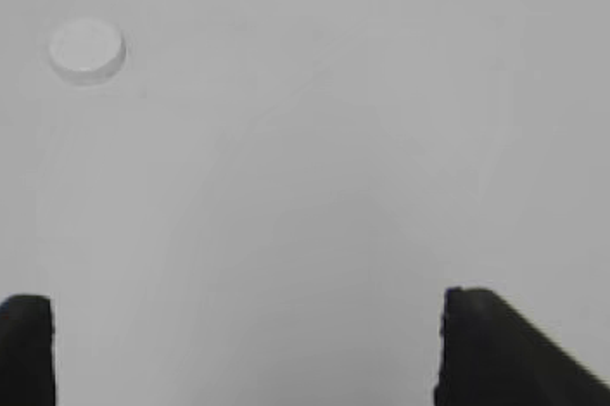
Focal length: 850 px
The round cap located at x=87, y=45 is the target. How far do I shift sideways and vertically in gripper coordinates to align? Left by 82 mm and down by 50 mm.
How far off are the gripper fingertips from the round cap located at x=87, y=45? Approximately 357 mm.
